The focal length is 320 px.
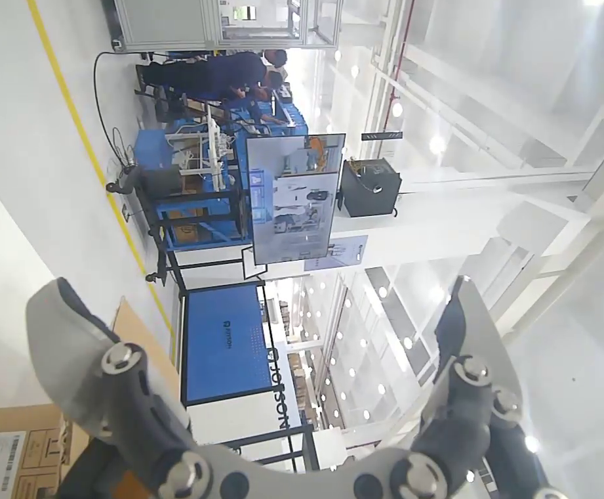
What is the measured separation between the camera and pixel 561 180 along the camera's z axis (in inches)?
192.17

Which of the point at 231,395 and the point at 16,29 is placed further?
the point at 231,395

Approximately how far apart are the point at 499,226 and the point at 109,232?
5.204 meters

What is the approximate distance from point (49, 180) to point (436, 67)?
8.445 m

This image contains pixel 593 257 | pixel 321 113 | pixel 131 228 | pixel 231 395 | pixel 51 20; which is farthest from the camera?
pixel 321 113

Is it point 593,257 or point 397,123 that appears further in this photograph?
point 397,123

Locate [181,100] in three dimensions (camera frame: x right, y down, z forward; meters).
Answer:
(-1.493, -1.855, 3.951)

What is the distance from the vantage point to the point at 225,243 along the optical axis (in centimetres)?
362.8

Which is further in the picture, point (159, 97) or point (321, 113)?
point (321, 113)

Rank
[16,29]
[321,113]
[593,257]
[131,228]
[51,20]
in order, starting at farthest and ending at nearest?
[321,113], [593,257], [131,228], [51,20], [16,29]

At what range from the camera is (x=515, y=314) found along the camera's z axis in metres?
6.305

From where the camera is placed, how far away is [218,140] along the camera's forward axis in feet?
10.353

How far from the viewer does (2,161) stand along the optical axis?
1249 mm

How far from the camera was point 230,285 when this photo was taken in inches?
165.99

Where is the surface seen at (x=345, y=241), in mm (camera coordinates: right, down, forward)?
(566, -96, 4132)

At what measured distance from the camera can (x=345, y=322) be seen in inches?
359.92

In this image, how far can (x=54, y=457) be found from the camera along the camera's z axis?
271mm

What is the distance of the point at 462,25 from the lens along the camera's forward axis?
6749mm

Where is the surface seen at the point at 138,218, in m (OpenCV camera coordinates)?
(-1.480, -0.275, 2.830)

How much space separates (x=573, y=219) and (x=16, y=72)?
228.86 inches

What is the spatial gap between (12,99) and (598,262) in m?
8.655

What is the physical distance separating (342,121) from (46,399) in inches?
340.46

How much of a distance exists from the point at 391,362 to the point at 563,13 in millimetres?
8384
